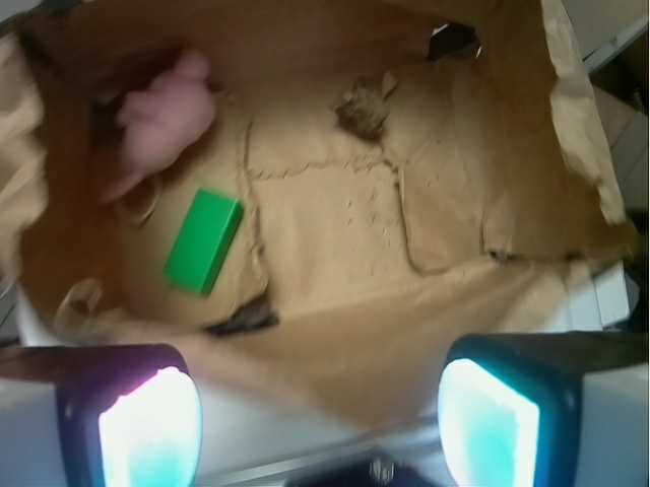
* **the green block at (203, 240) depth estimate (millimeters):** 214
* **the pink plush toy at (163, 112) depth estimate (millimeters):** 204
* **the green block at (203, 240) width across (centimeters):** 3.3
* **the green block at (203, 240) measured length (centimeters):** 6.8
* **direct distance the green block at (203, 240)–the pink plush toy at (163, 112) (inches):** 3.3
